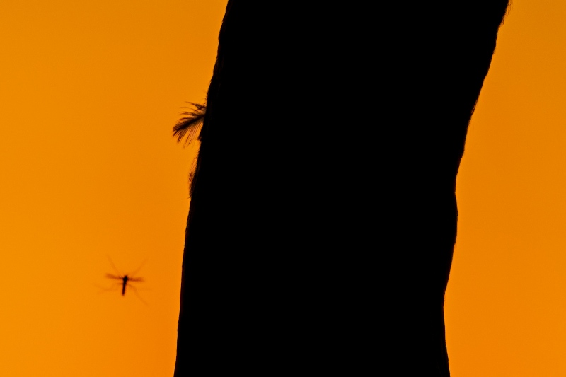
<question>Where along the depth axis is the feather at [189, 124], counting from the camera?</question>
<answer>0.263 m</answer>
